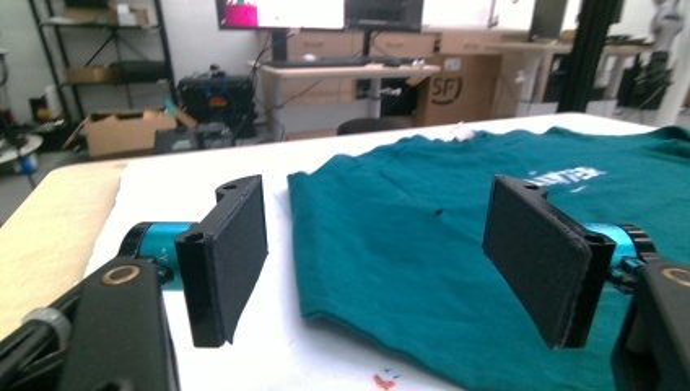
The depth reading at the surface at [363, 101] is 2103mm.
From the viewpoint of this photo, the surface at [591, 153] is 435mm away.
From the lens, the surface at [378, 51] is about 2140mm away.
